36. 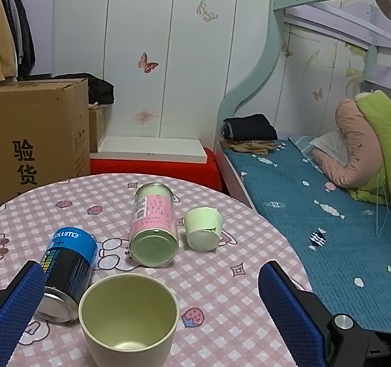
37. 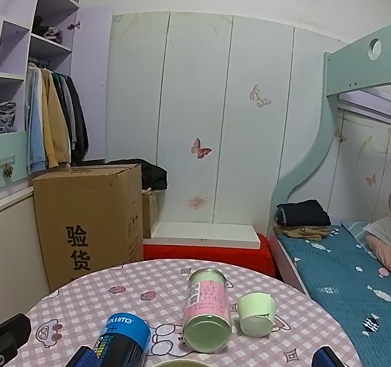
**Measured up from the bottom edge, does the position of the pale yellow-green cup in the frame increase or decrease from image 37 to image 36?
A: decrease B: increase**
B

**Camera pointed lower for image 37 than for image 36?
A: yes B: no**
B

